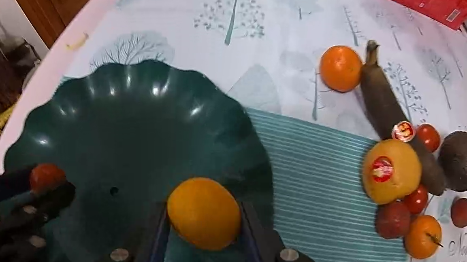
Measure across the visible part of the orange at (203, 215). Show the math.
Real size ~ 2.9 cm
Opposite edges: (182, 237), (228, 191)
Size in the image = sqrt((228 - 182)**2 + (237 - 191)**2) = 65 px
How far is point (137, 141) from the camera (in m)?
0.203
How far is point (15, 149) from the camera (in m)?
0.188
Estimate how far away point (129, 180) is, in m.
0.190
